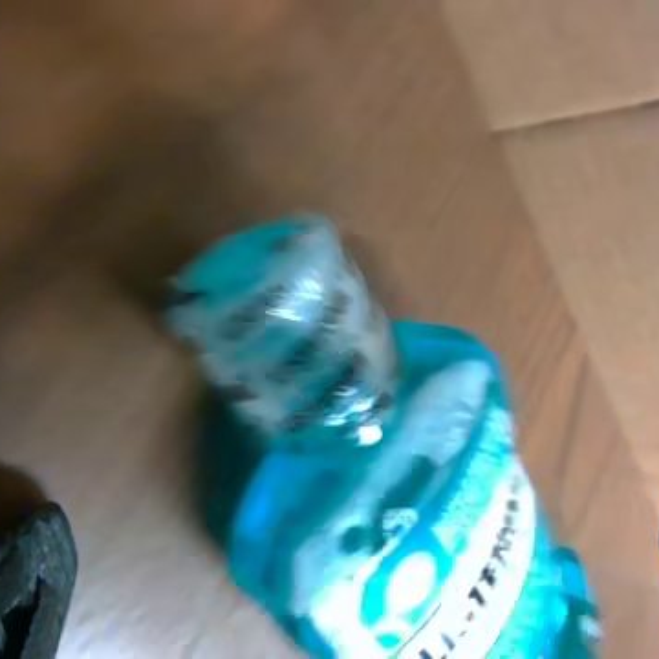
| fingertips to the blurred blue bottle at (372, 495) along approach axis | 10 millimeters |
